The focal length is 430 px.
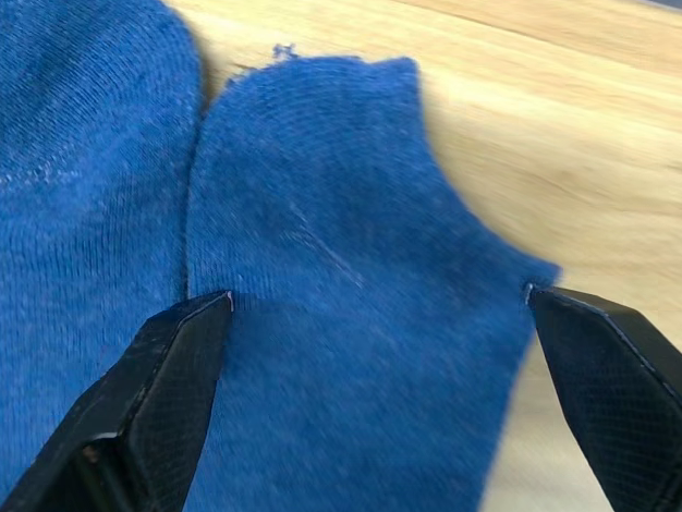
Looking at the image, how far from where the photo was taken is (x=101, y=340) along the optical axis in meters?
0.100

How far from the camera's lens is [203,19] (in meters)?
0.097

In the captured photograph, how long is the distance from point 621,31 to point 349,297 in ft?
0.328

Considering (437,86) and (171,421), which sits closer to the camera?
(171,421)

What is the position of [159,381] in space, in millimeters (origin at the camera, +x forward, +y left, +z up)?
(65, 28, -19)

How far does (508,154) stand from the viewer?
0.352 feet

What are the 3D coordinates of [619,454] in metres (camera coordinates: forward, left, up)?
(0.069, -0.046, -0.033)

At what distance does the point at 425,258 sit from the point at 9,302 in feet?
0.317

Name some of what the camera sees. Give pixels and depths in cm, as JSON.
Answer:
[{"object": "knitted blue sock", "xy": [356, 357], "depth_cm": 10.3}]

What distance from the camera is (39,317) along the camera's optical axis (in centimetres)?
9.8

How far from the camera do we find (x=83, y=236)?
94mm

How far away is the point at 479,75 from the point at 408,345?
0.070m

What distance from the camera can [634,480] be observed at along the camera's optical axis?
0.217 ft

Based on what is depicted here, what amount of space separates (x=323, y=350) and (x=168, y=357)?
4.3cm

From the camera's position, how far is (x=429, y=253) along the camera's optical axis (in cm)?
10.2

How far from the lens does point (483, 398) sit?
0.106m

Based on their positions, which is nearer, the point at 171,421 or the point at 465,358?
the point at 171,421

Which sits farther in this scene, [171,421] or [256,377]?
[256,377]
